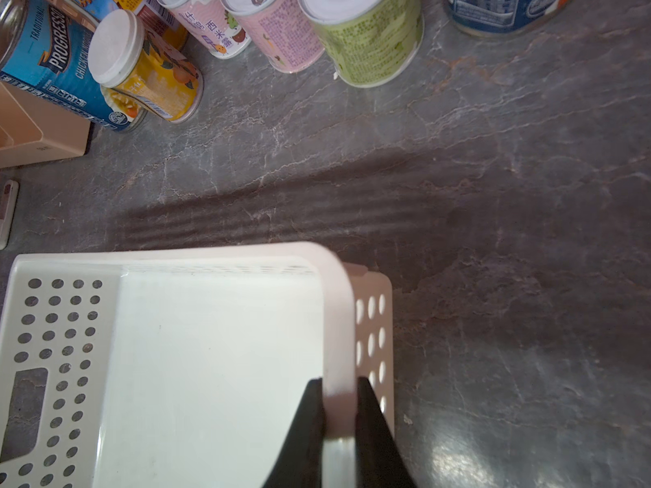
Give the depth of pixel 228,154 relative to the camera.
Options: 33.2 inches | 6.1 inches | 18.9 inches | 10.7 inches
10.7 inches
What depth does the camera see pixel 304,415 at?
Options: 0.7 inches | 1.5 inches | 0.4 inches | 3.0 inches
3.0 inches
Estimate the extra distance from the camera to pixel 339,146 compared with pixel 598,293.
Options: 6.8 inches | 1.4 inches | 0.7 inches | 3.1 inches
3.1 inches
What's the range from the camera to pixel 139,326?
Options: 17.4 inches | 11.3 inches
11.3 inches
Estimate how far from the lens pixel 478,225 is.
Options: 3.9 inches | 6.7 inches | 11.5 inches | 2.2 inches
6.7 inches
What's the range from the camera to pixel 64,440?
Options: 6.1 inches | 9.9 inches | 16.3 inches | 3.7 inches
9.9 inches
